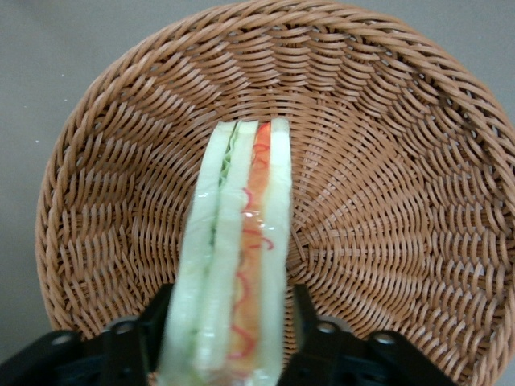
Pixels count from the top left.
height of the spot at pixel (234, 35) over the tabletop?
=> ~4.5 cm
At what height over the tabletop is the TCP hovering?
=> ~7.0 cm
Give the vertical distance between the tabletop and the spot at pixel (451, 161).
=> ~2.7 cm
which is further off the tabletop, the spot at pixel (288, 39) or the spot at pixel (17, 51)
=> the spot at pixel (288, 39)
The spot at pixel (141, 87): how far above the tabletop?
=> ~4.4 cm
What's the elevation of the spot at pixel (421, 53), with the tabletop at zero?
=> ~4.6 cm
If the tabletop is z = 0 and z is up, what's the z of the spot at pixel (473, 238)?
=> ~2.9 cm
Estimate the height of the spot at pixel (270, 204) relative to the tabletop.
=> ~6.9 cm
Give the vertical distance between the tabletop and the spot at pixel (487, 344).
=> ~4.6 cm
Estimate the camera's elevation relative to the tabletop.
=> ~22.4 cm
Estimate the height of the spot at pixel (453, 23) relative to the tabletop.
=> ~0.0 cm
